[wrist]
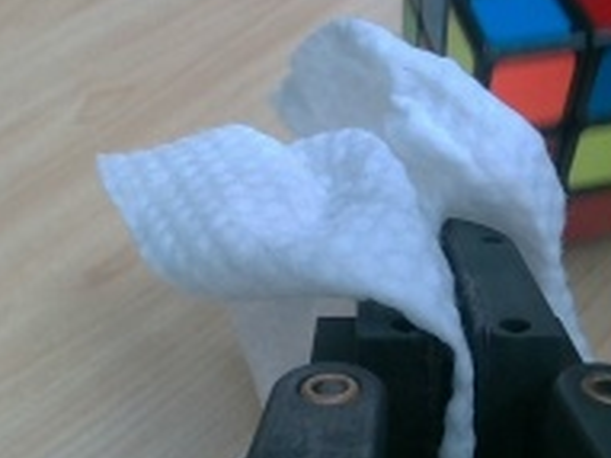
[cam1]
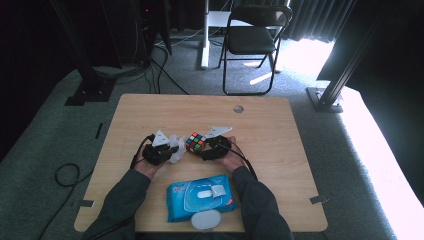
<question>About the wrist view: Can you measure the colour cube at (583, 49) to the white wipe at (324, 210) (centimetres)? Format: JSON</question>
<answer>{"result_cm": 5.5}</answer>
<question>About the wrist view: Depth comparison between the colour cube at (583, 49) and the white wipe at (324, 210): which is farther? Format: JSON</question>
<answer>{"result": "colour cube"}</answer>
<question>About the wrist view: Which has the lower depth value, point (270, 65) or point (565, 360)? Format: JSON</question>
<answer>{"result": "point (565, 360)"}</answer>
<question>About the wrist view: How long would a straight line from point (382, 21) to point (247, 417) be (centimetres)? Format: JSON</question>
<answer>{"result_cm": 14.9}</answer>
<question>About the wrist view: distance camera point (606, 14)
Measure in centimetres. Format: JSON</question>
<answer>{"result_cm": 11.4}</answer>
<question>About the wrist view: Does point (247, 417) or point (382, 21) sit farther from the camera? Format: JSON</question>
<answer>{"result": "point (382, 21)"}</answer>
